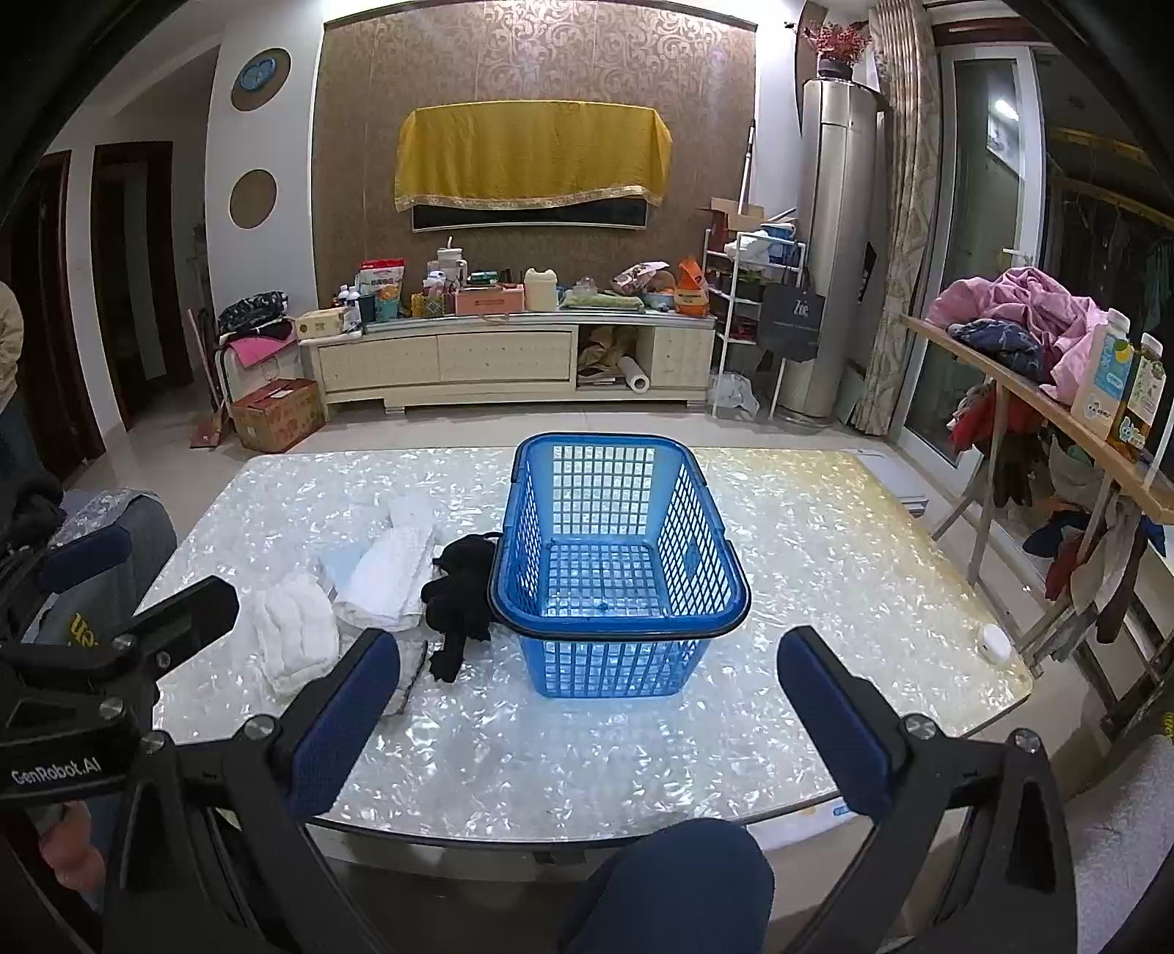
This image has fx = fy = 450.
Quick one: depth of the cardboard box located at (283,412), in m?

About 1.503 m.

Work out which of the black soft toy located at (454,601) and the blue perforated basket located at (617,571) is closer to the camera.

That would be the black soft toy.

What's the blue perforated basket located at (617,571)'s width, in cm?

I'd put it at 18.5 cm.

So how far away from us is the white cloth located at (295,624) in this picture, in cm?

Somewhere near 39.2 cm.

